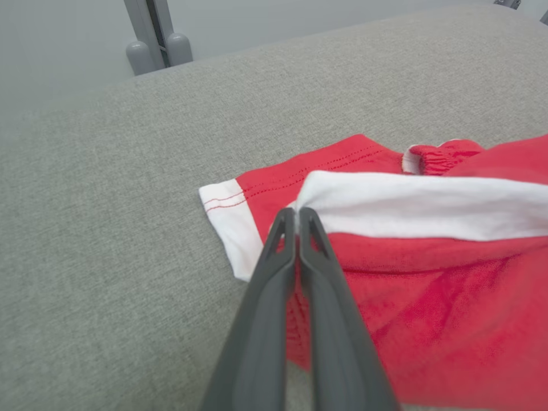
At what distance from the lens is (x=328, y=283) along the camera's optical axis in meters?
0.07

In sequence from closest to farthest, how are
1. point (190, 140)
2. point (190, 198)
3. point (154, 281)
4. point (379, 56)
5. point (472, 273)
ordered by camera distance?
1. point (472, 273)
2. point (154, 281)
3. point (190, 198)
4. point (190, 140)
5. point (379, 56)

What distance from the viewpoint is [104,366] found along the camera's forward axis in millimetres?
131

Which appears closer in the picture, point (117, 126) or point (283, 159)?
point (283, 159)

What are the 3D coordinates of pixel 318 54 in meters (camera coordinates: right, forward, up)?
(0.045, 0.275, 0.154)

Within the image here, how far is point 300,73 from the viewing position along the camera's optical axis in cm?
25.2

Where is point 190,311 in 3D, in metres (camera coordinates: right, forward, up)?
(-0.040, 0.142, -0.052)

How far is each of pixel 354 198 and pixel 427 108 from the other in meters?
0.17

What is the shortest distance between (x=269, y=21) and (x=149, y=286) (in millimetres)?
578

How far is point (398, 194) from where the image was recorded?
110 millimetres

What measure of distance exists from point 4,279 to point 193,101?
16.3cm

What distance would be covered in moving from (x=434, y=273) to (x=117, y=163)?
19.9cm

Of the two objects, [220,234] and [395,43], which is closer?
[220,234]

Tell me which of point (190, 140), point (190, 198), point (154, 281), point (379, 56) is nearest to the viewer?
point (154, 281)

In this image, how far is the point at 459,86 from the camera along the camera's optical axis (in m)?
0.24

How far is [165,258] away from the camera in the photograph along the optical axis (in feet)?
0.51

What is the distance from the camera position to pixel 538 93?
0.815ft

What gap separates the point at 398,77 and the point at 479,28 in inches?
8.16

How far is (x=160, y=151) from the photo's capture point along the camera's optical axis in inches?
7.78

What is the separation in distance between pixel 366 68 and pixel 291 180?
16.6cm

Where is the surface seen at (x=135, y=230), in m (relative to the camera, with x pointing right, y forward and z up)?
(-0.077, 0.165, -0.014)

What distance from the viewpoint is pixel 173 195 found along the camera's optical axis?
0.18m
